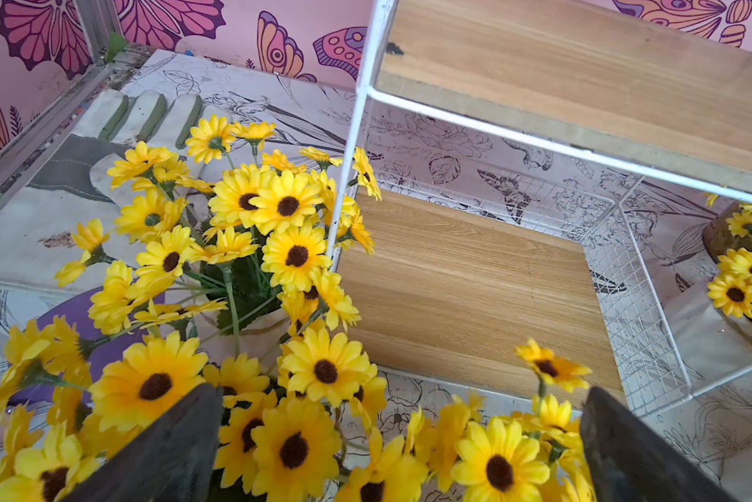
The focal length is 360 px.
[INFO] the sunflower @ (143, 383) horizontal side vs hand: left
[INFO] the sunflower @ (143, 383) forward distance from tips along the gripper's pointing direction: 3.4 cm
